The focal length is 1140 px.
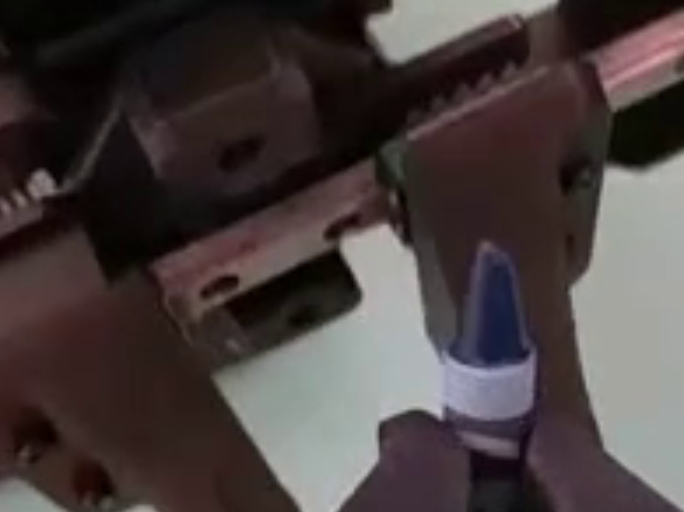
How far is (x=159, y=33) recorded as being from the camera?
0.479 feet

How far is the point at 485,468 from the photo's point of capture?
0.096 metres

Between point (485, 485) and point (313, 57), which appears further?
point (313, 57)

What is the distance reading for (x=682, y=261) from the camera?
1.184 ft

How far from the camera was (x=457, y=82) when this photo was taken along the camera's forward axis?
156mm

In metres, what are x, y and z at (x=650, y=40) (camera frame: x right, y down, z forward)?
(0.043, -0.030, 0.156)

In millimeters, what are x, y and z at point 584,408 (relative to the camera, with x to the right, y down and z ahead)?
(31, 20, 146)

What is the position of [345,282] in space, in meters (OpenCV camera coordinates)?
(0.001, 0.004, 0.171)

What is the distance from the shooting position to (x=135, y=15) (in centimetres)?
14.1

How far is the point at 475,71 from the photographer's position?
0.157 m

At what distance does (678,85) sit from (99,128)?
0.083m

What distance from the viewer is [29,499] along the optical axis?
0.413 meters

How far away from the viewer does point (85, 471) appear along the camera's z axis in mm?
149

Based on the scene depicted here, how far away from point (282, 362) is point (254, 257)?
24.9 cm

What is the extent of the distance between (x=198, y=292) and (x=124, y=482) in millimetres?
29

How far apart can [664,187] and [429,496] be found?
314 mm

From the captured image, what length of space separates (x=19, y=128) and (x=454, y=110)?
0.054m

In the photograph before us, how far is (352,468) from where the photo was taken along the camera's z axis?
368 millimetres

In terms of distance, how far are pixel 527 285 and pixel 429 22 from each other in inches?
13.57
